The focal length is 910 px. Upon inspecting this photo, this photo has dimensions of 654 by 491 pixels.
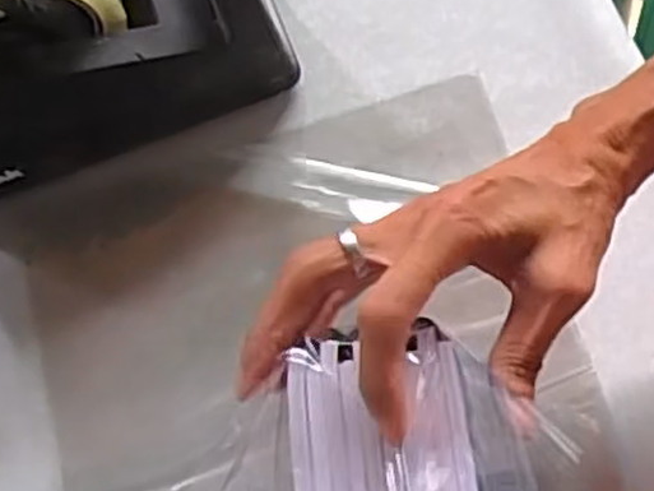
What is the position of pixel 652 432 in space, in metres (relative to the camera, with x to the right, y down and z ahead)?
(0.154, 0.089, 0.422)

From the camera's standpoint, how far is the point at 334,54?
49.6cm

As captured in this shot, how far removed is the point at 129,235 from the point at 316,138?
108 mm

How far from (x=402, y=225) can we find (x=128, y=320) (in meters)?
0.195

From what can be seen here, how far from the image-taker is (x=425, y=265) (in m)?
0.298

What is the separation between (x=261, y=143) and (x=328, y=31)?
0.250ft

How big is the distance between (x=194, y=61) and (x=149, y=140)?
0.209ft

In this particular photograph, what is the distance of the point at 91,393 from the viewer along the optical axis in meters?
0.460

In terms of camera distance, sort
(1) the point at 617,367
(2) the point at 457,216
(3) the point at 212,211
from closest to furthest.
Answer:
1. (2) the point at 457,216
2. (1) the point at 617,367
3. (3) the point at 212,211

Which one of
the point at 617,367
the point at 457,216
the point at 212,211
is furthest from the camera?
the point at 212,211

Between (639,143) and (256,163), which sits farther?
(256,163)

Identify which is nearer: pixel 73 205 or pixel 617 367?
pixel 617 367

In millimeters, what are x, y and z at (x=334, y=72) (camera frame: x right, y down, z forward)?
(5, -95, 493)

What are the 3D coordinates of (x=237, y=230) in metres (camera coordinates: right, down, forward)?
(-0.045, -0.009, 0.474)

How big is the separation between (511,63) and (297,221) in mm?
144

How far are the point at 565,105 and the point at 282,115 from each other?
0.498ft

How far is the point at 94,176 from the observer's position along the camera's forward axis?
490mm

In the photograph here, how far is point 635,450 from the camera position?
42.2cm

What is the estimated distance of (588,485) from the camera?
1.380ft

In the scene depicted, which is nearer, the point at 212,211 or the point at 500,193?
the point at 500,193

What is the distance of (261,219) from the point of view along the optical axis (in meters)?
0.475

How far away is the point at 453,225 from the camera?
0.304 meters

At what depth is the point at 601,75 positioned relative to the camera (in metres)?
0.469
